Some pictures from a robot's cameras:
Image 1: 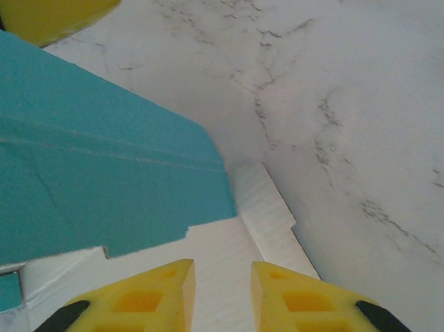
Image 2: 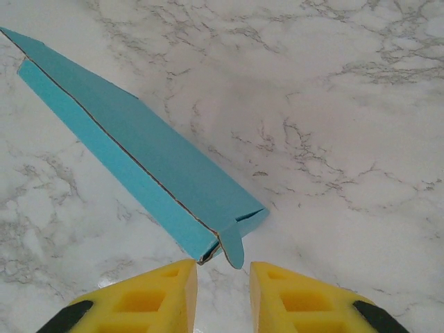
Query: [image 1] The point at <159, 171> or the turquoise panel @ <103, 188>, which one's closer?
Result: The turquoise panel @ <103, 188> is closer.
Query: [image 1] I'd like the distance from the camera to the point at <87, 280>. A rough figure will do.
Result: Its depth is about 19 centimetres.
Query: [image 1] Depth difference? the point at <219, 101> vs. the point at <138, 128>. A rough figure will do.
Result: It's 6 centimetres farther away.
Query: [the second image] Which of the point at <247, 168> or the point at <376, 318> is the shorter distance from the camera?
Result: The point at <376, 318> is in front.
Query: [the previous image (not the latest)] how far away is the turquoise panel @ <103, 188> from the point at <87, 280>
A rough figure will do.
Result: ~14 centimetres
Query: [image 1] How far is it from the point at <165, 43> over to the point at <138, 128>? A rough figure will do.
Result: Just about 12 centimetres.
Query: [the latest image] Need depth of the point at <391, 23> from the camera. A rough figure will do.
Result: Roughly 27 centimetres from the viewpoint.
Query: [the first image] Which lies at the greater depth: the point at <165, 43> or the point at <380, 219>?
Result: The point at <165, 43> is the more distant one.
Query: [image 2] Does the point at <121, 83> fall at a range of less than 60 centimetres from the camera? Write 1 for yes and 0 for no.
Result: 1
